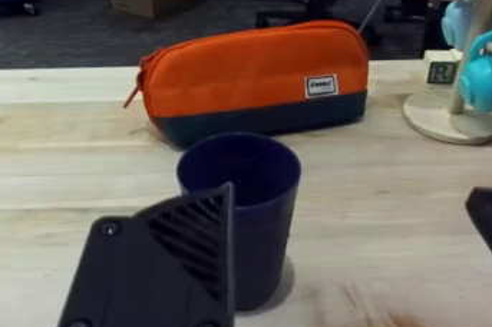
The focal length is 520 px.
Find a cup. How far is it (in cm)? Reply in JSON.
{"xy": [246, 159], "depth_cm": 35.5}
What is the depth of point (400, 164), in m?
0.494
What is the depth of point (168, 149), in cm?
52.2
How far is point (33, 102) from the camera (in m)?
0.604
